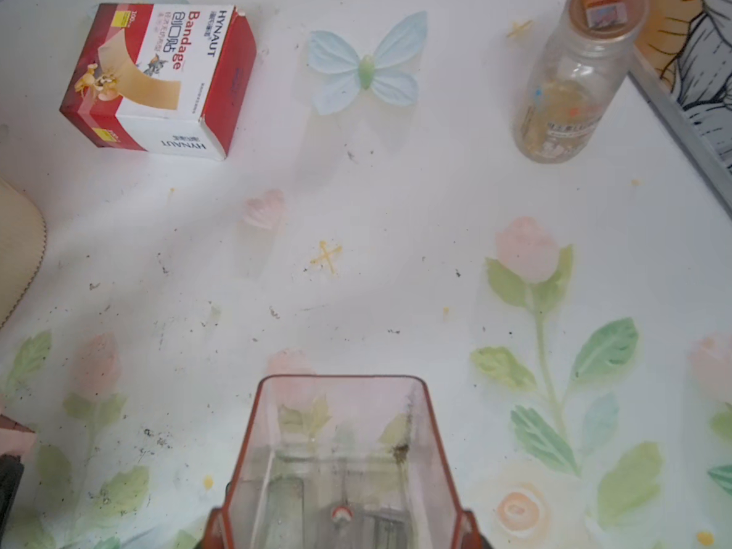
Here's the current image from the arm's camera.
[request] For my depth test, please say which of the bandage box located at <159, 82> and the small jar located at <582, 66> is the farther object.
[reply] The bandage box sits farther back.
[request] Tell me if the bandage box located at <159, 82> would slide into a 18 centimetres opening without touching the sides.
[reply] yes
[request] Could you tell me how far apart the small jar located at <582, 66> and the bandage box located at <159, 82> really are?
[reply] They're about 29.7 centimetres apart.
